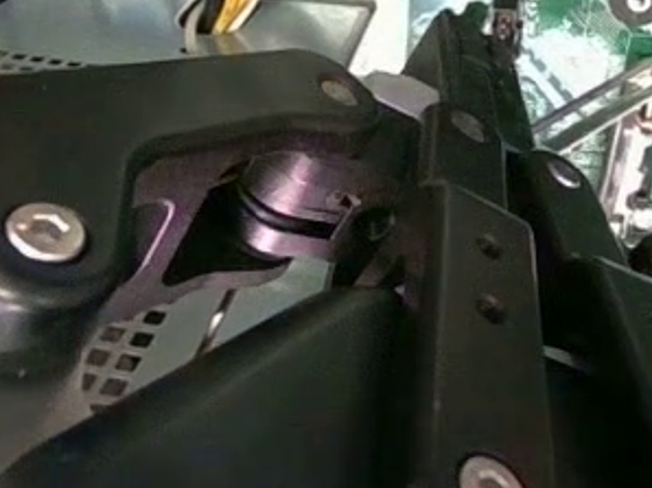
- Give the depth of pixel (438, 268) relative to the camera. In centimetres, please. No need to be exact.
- 9 centimetres
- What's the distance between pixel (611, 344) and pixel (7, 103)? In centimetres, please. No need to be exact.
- 6 centimetres
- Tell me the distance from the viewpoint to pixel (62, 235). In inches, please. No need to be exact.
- 3 inches
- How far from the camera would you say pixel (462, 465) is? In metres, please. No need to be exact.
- 0.07 metres
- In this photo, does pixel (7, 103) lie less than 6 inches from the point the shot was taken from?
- yes
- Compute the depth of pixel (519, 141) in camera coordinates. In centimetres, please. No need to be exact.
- 13 centimetres
